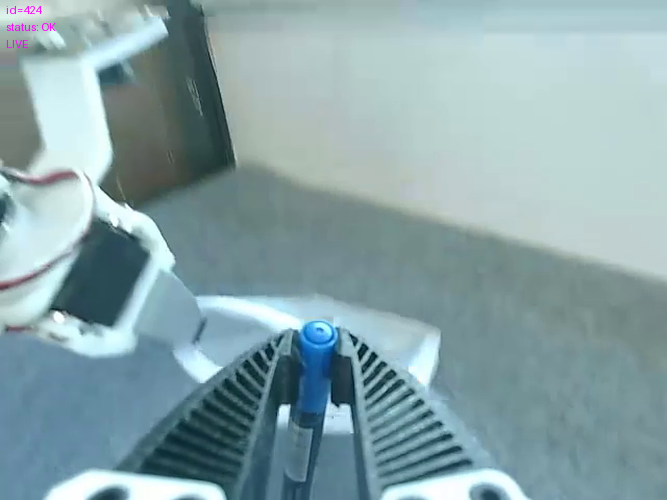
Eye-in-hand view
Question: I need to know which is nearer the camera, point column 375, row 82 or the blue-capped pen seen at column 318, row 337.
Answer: the blue-capped pen seen at column 318, row 337

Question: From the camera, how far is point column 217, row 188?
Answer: about 27.2 in

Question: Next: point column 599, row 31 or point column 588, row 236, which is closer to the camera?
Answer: point column 599, row 31

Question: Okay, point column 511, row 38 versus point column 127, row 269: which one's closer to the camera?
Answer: point column 127, row 269

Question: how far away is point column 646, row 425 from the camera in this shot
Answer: about 12.2 in

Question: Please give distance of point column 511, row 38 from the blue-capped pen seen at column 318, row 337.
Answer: about 15.4 in

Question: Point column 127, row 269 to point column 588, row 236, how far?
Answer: about 17.2 in

